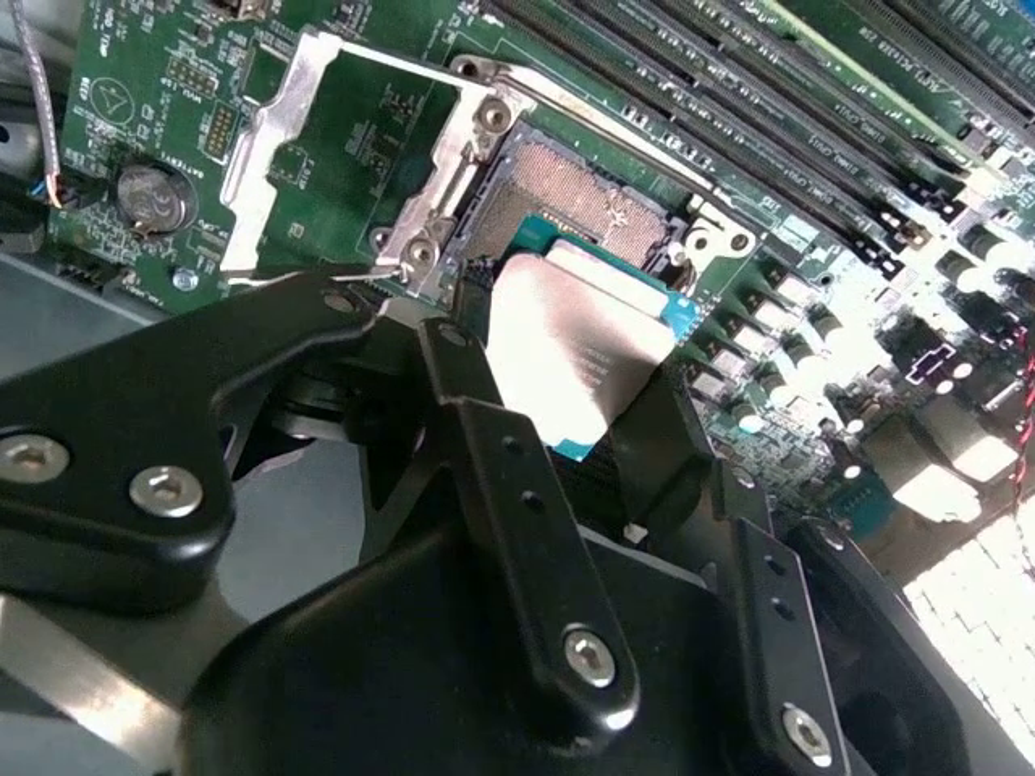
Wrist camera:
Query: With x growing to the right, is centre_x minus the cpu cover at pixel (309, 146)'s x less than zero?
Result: no
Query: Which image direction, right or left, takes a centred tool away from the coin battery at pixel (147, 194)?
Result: right
